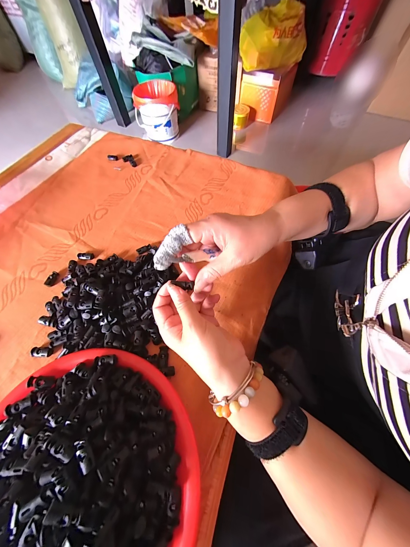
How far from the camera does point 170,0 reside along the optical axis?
4.075 feet

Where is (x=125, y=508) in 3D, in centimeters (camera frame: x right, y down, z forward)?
(-7.1, 21.0, 17.5)

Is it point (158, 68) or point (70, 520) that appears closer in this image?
point (70, 520)

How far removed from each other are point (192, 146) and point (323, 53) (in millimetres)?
1177

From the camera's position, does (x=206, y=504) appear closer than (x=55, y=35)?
Yes

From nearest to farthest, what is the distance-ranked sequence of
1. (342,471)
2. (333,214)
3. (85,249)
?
(342,471) < (333,214) < (85,249)

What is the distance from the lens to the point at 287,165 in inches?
68.86

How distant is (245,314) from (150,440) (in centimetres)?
19.2

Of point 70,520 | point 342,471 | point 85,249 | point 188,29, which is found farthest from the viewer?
point 188,29

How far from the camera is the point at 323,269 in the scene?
321 millimetres

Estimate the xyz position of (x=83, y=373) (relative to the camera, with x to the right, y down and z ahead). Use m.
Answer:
(-0.150, 0.123, 0.241)

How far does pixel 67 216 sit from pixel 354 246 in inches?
21.22

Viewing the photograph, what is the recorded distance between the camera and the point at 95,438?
0.629 ft

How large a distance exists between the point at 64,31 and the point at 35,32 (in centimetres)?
42.4

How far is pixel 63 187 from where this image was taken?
0.461 meters

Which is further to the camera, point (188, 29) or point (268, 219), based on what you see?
point (188, 29)

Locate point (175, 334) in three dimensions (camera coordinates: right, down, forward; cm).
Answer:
(-3.2, 6.7, 21.6)

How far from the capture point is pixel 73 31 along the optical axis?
4.635 feet

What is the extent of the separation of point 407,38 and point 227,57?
46.03 inches

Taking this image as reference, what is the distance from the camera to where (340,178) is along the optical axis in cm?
25.2

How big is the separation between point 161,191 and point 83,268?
0.233 m

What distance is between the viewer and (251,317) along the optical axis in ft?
1.006

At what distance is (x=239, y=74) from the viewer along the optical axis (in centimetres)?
128.1
